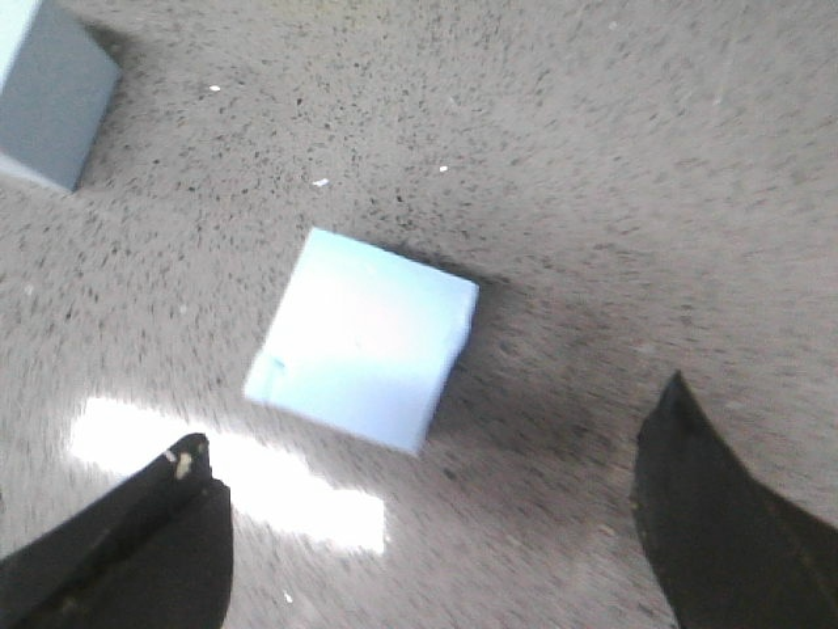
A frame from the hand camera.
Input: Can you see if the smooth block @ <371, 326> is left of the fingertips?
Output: Yes.
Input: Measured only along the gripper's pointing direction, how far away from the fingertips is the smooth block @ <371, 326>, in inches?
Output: 3.7
